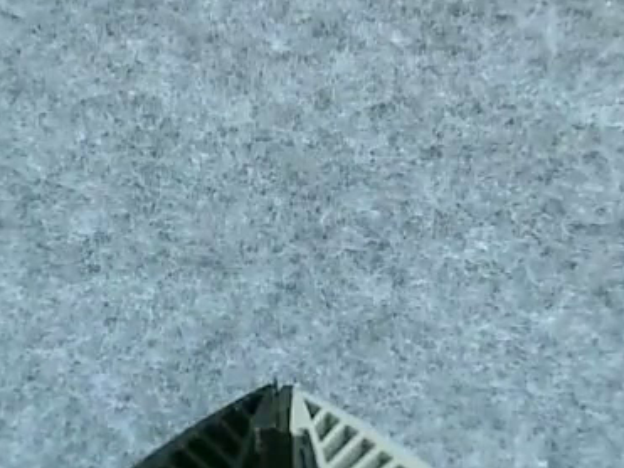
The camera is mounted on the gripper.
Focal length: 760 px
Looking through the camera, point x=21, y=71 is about 13.7 centimetres away.
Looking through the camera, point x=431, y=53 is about 13.7 centimetres away.
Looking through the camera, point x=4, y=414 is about 12.8 centimetres away.
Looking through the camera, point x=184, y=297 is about 13.1 centimetres away.
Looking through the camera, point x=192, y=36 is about 13.8 centimetres away.
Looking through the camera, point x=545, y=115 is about 13.5 centimetres away.
